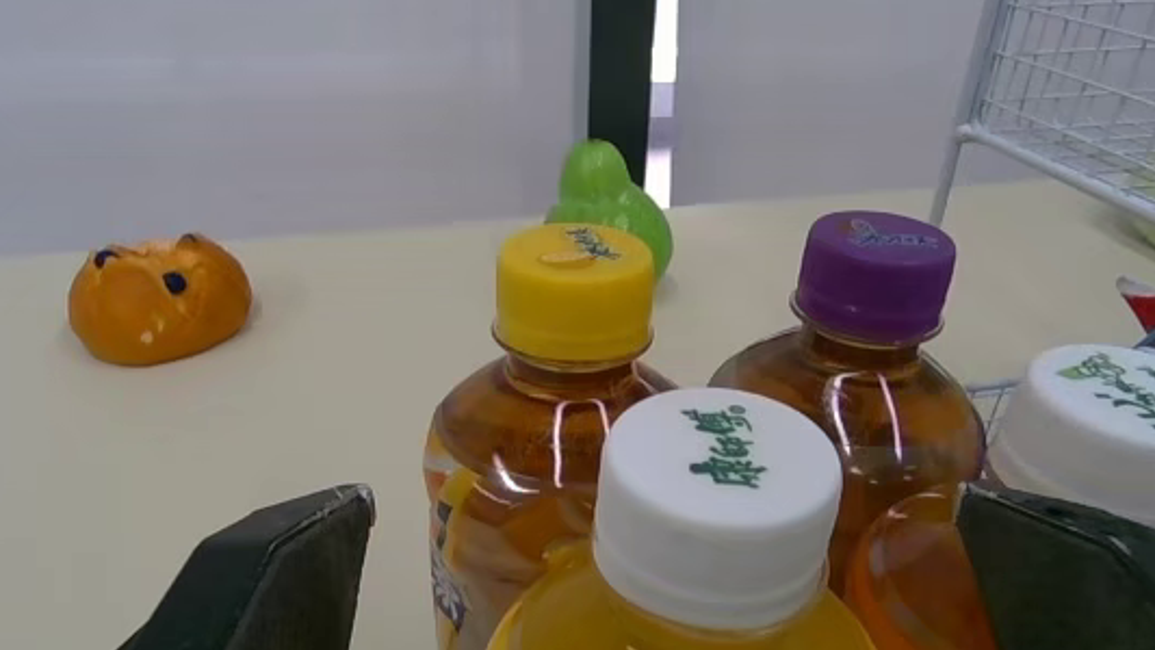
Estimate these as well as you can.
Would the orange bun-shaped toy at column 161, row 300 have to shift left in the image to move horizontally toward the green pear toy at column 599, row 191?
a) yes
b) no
b)
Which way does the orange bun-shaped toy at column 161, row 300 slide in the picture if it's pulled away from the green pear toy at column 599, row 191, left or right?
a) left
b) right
a)
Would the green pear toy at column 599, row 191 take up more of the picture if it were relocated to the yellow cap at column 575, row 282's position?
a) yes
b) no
a)
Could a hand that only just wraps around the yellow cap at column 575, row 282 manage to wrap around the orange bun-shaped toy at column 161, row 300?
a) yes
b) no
b)
